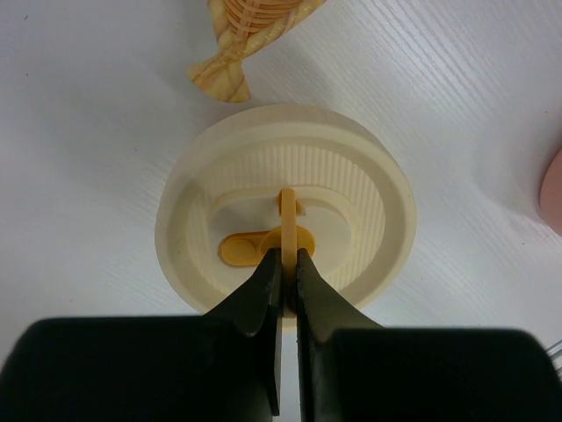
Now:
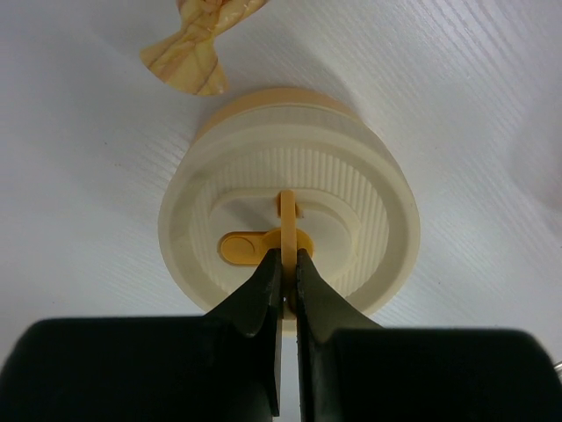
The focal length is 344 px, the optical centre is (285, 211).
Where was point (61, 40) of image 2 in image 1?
[111, 64]
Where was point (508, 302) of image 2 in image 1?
[484, 298]
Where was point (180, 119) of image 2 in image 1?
[202, 129]
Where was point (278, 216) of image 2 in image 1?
moved
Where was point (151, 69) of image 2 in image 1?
[194, 82]
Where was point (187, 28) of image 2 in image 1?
[223, 52]
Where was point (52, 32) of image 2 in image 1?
[104, 59]
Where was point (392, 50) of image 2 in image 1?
[374, 75]
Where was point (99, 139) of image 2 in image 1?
[132, 146]
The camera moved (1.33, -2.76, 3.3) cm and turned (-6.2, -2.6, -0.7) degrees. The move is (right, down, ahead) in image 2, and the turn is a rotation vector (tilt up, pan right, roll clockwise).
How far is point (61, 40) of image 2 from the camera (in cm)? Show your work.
Same point in image 1: (111, 64)
Lens distortion: small
With the camera's turn undone = (111, 64) rotated by (6.2, 2.6, 0.7) degrees = (123, 19)
Parallax in x = 123 − 61 = 62 px
Pixels from centre = 123 − 285 = -162 px
Depth = (focal length × move right − pixels from centre × move ahead) / parallax = (344 × 1.33 − (-162) × 3.3) / 62 = (457.52 − (-534.6)) / 62 = 992.12 / 62 = 16.0 cm
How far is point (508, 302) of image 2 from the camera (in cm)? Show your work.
Same point in image 1: (484, 298)
Lens distortion: small
With the camera's turn undone = (484, 298) rotated by (6.2, 2.6, 0.7) degrees = (500, 264)
Parallax in y = 264 − 302 = -38 px
Pixels from centre = 264 − 211 = 53 px
Depth = (focal length × move down − pixels from centre × move ahead) / parallax = (344 × (-2.76) − 53 × 3.3) / (-38) = (-949.44 − 174.9) / (-38) = -1124.34 / (-38) = 29.6 cm
